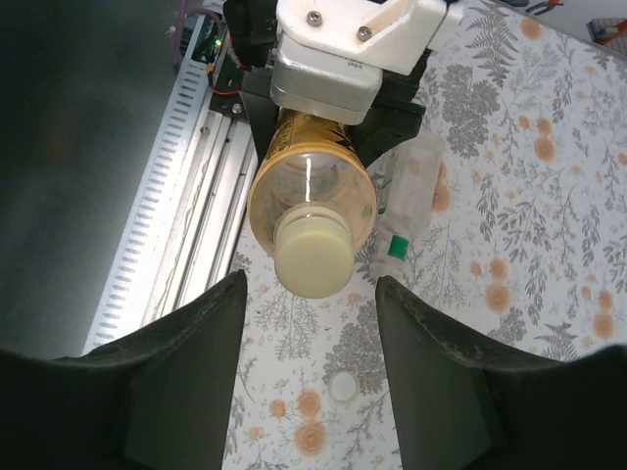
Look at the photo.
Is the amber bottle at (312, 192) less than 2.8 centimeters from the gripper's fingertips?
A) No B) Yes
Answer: A
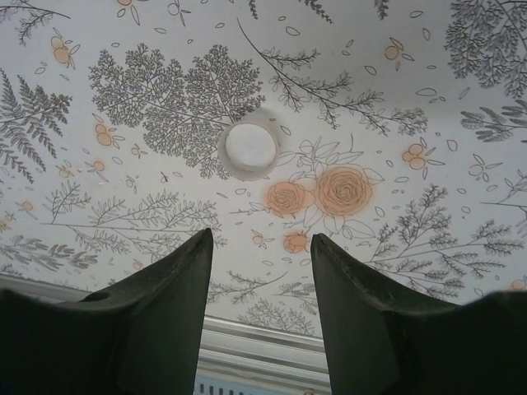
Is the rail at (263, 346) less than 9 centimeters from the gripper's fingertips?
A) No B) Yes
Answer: A
